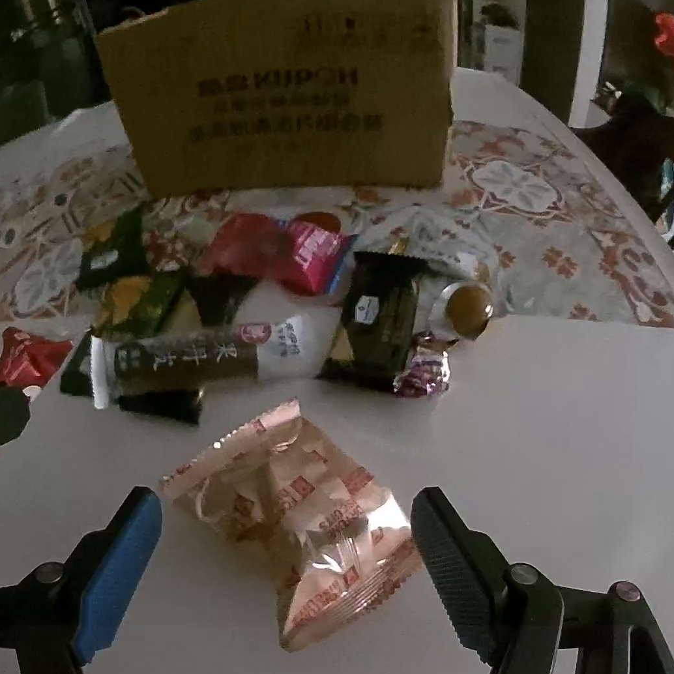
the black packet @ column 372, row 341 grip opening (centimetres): 3.6
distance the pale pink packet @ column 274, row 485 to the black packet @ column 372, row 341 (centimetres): 8.5
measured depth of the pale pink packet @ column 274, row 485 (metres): 0.122
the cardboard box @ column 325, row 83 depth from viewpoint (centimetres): 19.9
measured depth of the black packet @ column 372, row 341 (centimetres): 17.7
